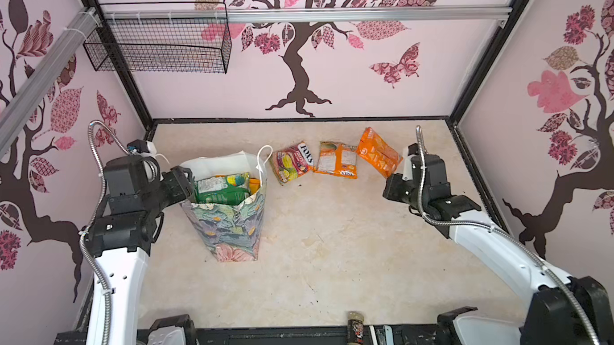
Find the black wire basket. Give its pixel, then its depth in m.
(146, 35), 0.961 m
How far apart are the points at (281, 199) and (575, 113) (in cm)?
78.6
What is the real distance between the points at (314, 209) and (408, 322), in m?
0.384
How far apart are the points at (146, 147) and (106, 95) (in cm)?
45.1
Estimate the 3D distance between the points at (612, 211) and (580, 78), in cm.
30.5
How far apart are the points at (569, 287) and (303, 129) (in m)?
0.878
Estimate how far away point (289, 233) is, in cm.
95.0
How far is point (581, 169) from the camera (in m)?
0.753
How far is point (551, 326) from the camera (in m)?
0.410
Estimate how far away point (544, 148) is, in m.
0.850
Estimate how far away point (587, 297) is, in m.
0.438
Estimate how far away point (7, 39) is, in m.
0.643
